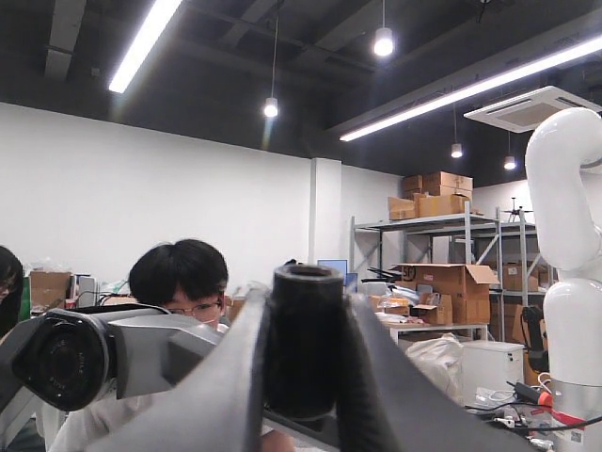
Give the 3D distance separating the point at (x=464, y=35) and the black sleeve at (x=302, y=349). Reply in plain English.
Answer:
Straight-line distance, the point at (x=464, y=35) to the black sleeve at (x=302, y=349): 4.04 meters.
Give the 3D distance separating the point at (x=529, y=20) and the point at (x=7, y=196). Reply in plain English.
Answer:
Straight-line distance, the point at (x=529, y=20) to the point at (x=7, y=196): 3.90 meters.
Give the 3D distance separating the point at (x=471, y=17) and the point at (x=12, y=196). Reply in plain English.
Answer:
Straight-line distance, the point at (x=471, y=17) to the point at (x=12, y=196): 3.58 meters.
Give the 3D distance separating the point at (x=323, y=247) and the point at (x=66, y=193). Reply in plain English.
Answer:
Straight-line distance, the point at (x=323, y=247) to the point at (x=66, y=193): 2.33 meters.
camera-to-point at (x=323, y=247) minus camera-to-point at (x=464, y=35)? Reply in plain English.
Answer:
Compared with the point at (x=464, y=35), the point at (x=323, y=247) is farther from the lens by 0.91 meters.
